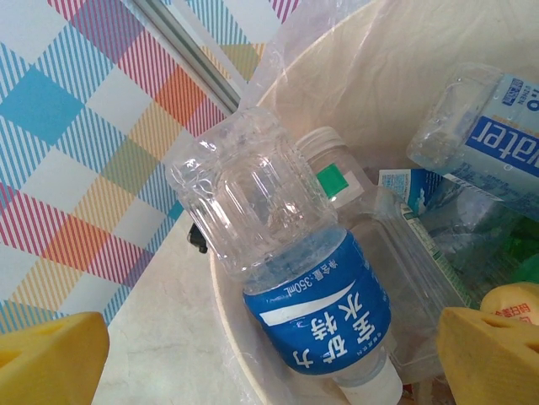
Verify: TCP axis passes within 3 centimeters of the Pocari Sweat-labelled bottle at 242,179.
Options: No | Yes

Yes

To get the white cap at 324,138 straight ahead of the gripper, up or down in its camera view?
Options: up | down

up

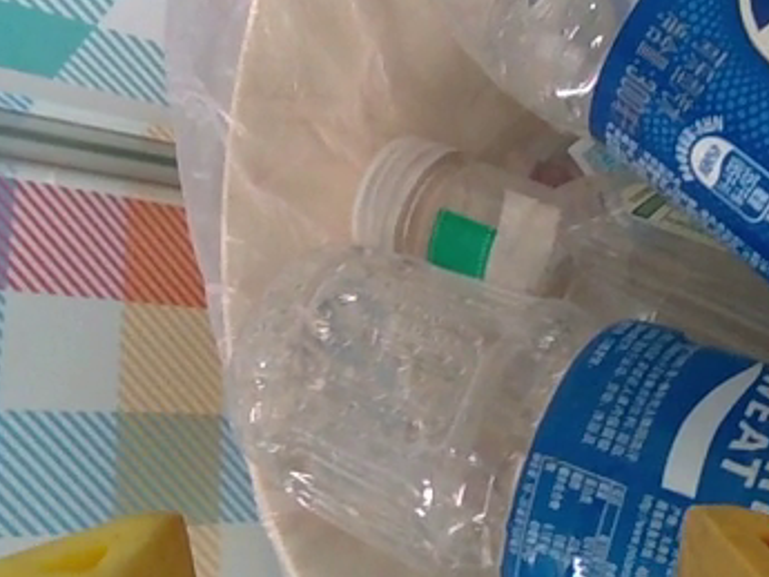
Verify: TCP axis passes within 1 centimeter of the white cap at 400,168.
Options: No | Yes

No

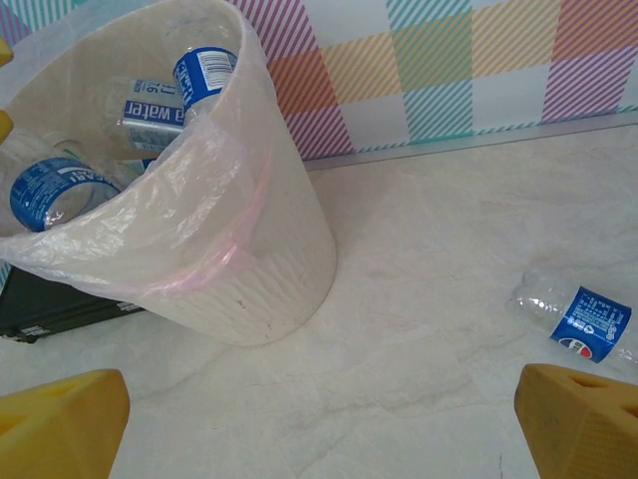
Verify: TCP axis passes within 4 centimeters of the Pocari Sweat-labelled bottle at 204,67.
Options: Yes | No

No

